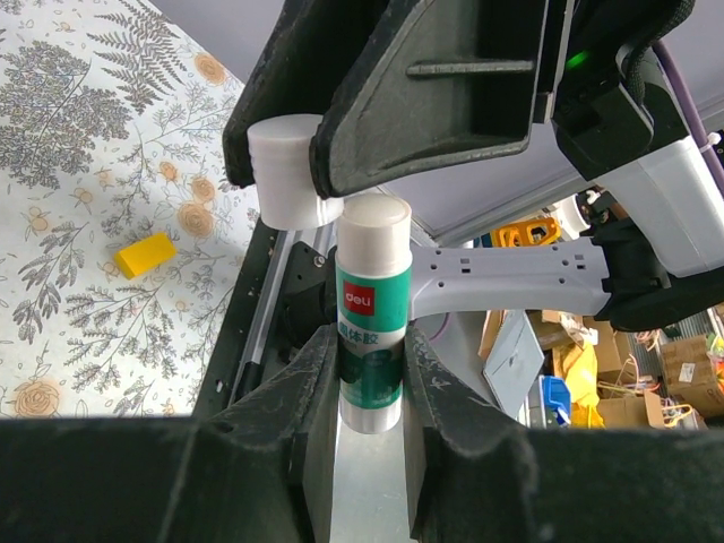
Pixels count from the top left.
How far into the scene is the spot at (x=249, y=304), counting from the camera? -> ~51.8 centimeters
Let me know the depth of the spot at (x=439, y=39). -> ~12.0 centimeters
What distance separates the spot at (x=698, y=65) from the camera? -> ~57.9 centimeters
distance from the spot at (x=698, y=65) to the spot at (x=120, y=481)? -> ~74.3 centimeters
